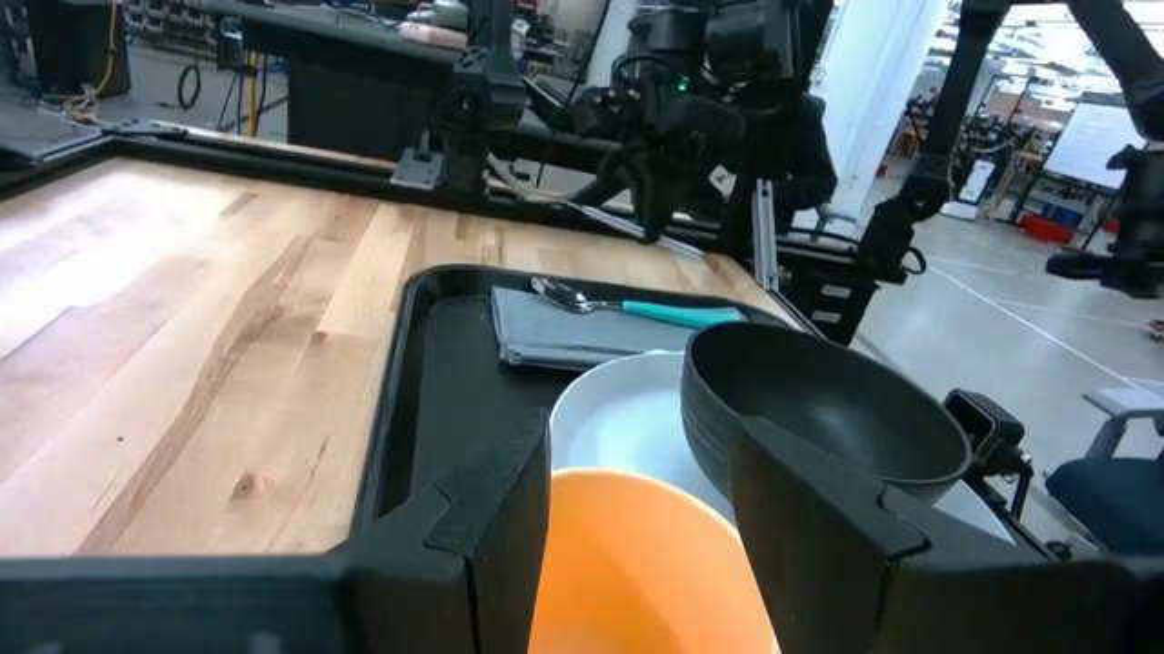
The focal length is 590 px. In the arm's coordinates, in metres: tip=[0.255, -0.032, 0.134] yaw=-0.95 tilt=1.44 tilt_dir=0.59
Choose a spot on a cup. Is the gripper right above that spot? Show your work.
Cup: at (637, 565)
Going straight down, the gripper lands: below the picture
Error right in the picture ~ 0.033 m
Error up in the picture ~ 0.065 m
Picture right, in the arm's axes = (cos(yaw), sin(yaw)) = (cos(-0.95), sin(-0.95)) = (0.582, -0.813)
Picture up, in the arm's axes = (-sin(yaw), cos(yaw)) = (0.813, 0.582)
Move = error right * picture right + error up * picture up = 0.033 * (0.582, -0.813) + 0.065 * (0.813, 0.582) = (0.072, 0.011) m
Goal = tip + move = (0.255, -0.032) + (0.072, 0.011) = (0.327, -0.021) m
Distance to move = sqrt(0.072**2 + 0.011**2) = 0.073 m
Lined up (within 0.02 m)? 0.073 >= 0.02, so no
